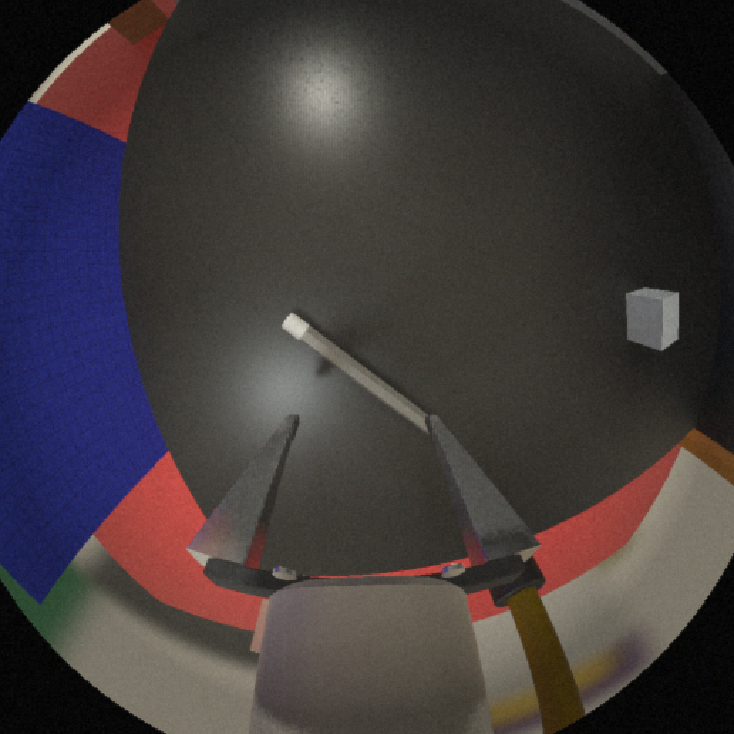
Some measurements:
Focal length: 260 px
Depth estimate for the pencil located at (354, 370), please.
140 mm
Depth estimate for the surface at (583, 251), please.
130 mm
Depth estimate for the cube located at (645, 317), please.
124 mm
